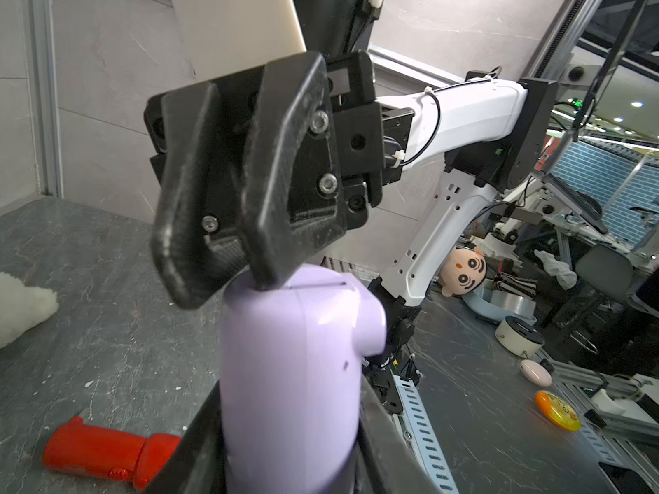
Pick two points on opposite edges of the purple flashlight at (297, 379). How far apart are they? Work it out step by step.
Real size ≈ 3.5 cm
Endpoints: (219, 379), (361, 379)
Apparent size = 361 - 219 = 142 px
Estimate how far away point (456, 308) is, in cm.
79.4
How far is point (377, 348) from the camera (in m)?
0.07
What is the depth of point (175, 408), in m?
0.36
